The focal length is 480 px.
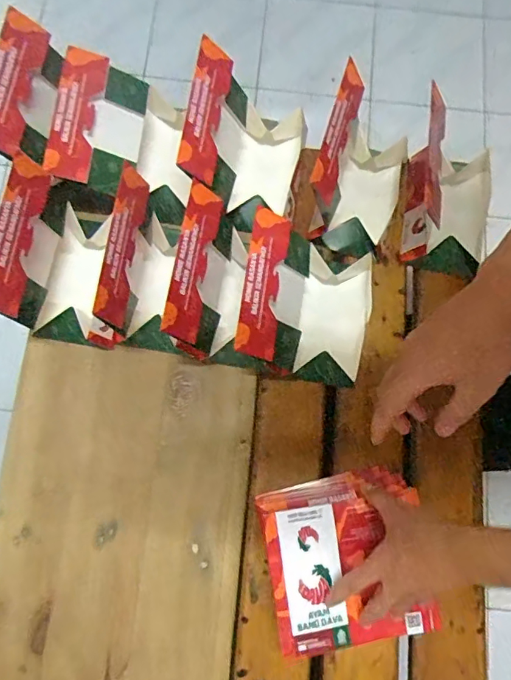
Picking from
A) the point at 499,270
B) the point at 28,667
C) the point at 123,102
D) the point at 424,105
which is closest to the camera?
the point at 499,270

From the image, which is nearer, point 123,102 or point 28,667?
point 28,667

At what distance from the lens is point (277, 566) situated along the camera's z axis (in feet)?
1.748

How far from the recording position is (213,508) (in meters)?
0.588

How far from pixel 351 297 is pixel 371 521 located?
291mm

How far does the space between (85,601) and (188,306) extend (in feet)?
1.226

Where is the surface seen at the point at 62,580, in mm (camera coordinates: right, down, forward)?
(-231, 288, 555)

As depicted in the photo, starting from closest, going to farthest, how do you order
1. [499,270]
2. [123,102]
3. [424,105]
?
[499,270] → [123,102] → [424,105]

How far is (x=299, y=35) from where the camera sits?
1405 mm

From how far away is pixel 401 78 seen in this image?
1.431 metres

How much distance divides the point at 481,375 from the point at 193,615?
1.412 ft

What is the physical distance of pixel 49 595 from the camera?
55.0 cm

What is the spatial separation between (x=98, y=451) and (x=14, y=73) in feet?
1.538

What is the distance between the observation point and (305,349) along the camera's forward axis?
63.0 cm

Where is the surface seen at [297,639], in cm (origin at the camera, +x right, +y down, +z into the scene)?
(4.7, 33.5, 53.1)

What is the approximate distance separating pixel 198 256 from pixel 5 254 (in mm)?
202

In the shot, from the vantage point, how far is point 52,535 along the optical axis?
563 mm

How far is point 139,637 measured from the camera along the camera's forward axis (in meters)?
0.553

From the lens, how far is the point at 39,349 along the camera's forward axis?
24.03 inches

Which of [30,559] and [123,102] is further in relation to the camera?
[123,102]

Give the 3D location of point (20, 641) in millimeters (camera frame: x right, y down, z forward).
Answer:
(-273, 350, 535)

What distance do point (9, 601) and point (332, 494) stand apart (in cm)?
40.1

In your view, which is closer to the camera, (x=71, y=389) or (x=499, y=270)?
(x=499, y=270)
